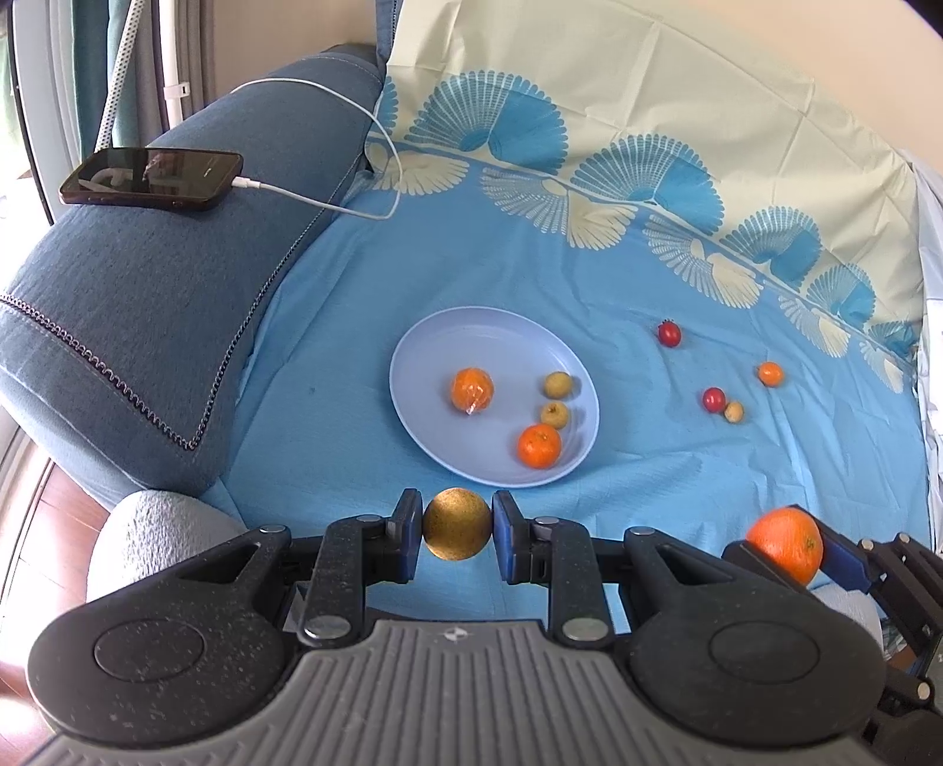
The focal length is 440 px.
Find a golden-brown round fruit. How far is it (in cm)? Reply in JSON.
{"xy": [455, 532], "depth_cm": 13.0}
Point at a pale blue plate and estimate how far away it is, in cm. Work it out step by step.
Pixel: (425, 348)
Edges: (396, 346), (590, 448)
Apparent span = sqrt((590 - 396)**2 + (448 - 346)**2) = 219 px
True span ~ 19.6 cm
Depth = focal length * true span / apparent span = 440 * 19.6 / 219 = 39.4 cm
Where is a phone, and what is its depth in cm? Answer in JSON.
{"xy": [154, 186], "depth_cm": 24.5}
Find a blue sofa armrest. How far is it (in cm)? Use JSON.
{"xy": [148, 307], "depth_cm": 22.8}
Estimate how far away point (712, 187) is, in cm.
60.9
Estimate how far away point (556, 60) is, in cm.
52.1
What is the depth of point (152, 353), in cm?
23.0
